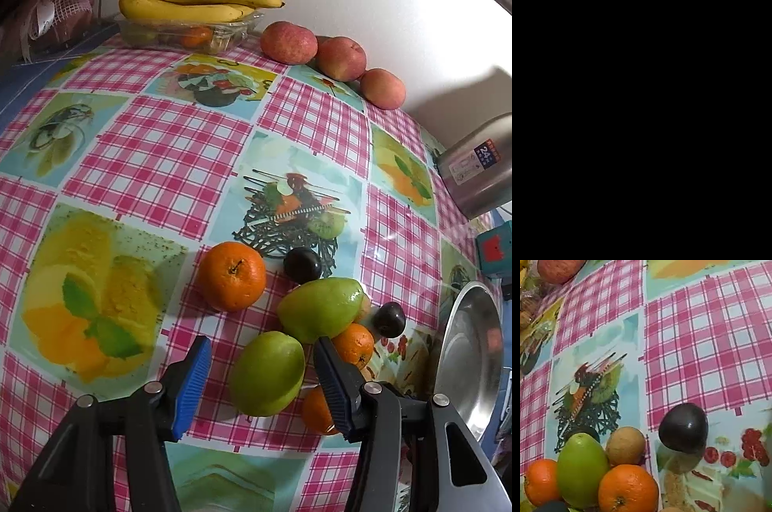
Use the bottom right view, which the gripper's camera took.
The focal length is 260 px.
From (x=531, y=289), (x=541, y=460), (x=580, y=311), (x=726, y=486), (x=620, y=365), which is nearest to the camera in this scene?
(x=726, y=486)

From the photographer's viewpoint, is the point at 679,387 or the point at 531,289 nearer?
the point at 679,387

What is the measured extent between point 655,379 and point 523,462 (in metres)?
0.176

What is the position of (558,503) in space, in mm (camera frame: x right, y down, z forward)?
(-57, 65, 141)

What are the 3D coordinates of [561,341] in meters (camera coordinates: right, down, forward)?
(-0.102, -0.056, 0.297)

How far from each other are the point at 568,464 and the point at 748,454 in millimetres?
109

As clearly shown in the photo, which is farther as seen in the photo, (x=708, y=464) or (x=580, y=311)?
(x=580, y=311)

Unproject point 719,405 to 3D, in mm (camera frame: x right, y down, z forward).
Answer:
(45, 12, 154)

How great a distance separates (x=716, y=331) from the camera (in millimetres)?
180

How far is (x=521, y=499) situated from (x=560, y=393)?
0.387 ft

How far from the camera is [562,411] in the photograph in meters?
0.243

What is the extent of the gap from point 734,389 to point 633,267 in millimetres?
205

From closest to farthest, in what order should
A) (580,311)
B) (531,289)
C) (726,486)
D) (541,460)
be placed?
(726,486) → (541,460) → (580,311) → (531,289)

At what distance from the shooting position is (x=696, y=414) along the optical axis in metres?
0.140

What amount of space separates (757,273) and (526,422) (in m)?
0.274

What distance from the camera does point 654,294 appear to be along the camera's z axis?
0.237m

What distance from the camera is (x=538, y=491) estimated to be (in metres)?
0.180

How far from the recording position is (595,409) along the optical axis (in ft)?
0.707

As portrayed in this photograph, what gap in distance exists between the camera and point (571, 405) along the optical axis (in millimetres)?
238

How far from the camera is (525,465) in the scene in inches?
9.96

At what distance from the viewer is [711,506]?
0.432ft

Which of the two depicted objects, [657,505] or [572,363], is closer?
[657,505]

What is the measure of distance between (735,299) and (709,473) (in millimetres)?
130
